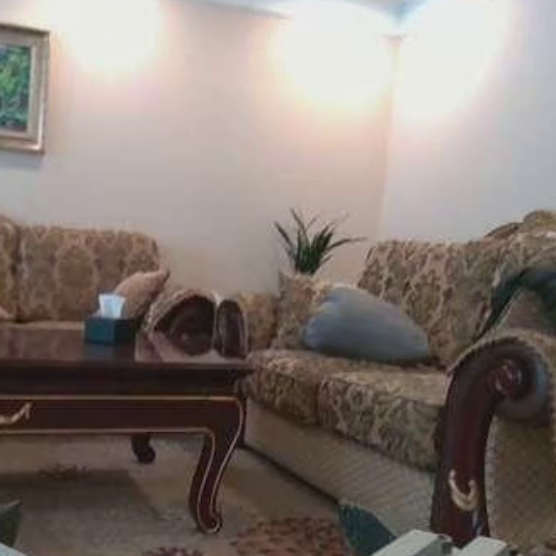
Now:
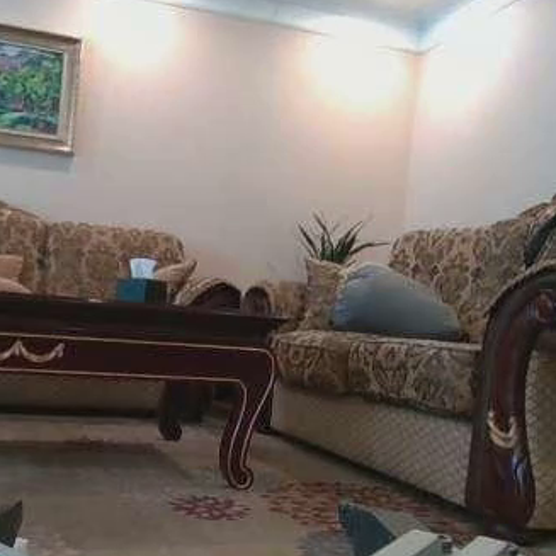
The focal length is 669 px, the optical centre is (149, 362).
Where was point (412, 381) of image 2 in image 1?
[378, 429]
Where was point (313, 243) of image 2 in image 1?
[289, 239]
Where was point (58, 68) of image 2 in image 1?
[26, 63]
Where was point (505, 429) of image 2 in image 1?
[466, 491]
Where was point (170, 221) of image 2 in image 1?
[145, 221]
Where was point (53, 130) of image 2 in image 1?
[22, 127]
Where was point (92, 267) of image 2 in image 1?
[65, 272]
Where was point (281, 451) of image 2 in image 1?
[255, 474]
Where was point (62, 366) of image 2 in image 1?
[29, 426]
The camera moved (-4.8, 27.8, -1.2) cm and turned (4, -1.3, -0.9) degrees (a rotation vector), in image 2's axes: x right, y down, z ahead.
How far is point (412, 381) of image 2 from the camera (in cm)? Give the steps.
In image 1: (378, 429)
Lens distortion: small
Corrected for the turn = (378, 429) rotated by (-4, 1.3, 0.9) degrees = (396, 481)
Shift in y = 481 - 381 = 100 px
Pixels from centre = 481 - 362 = 119 px
Depth = (focal length * move down - pixels from centre * move ahead) / shift = (669 * 27.8 - 119 * (-1.2)) / 100 = (18598.2 - (-142.8)) / 100 = 18741 / 100 = 187.4 cm
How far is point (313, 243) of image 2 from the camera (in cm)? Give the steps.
In image 1: (289, 239)
Lens distortion: small
Corrected for the turn = (289, 239) rotated by (-4, 1.3, 0.9) degrees = (305, 289)
Shift in y = 289 - 243 = 46 px
Pixels from centre = 289 - 362 = -73 px
Depth = (focal length * move down - pixels from centre * move ahead) / shift = (669 * 27.8 - (-73) * (-1.2)) / 46 = (18598.2 - 87.6) / 46 = 18510.6 / 46 = 402.4 cm
